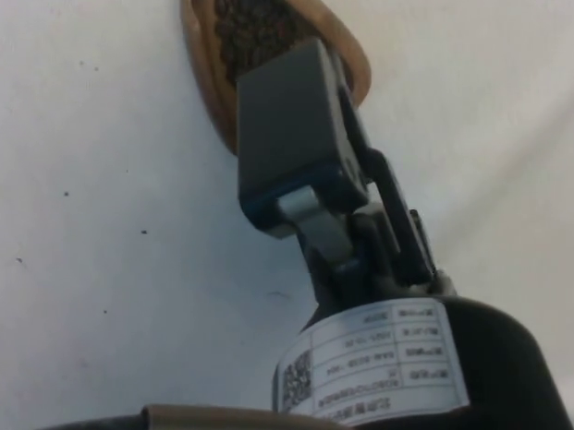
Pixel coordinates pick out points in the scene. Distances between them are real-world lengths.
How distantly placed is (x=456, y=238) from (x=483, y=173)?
0.151 feet

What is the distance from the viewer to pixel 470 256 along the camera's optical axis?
0.361 m

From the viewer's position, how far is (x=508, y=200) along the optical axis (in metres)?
0.341

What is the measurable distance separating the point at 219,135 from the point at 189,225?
0.067 meters

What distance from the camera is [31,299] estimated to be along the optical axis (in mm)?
323

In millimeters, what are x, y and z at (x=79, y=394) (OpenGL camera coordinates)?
(-137, -119, -372)

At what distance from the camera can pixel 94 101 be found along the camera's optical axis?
265 millimetres

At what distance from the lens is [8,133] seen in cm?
26.6

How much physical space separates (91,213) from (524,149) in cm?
24.2

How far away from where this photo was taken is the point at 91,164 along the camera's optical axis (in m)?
0.283

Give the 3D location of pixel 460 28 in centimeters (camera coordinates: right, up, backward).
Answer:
(8.4, 9.1, -27.6)

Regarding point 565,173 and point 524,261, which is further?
point 524,261

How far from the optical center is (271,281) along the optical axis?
1.135ft

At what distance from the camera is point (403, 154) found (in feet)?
1.018

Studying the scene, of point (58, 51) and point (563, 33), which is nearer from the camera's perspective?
point (58, 51)

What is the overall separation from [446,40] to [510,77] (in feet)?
0.144

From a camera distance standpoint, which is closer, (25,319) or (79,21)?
(79,21)

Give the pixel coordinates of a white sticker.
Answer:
(372, 361)
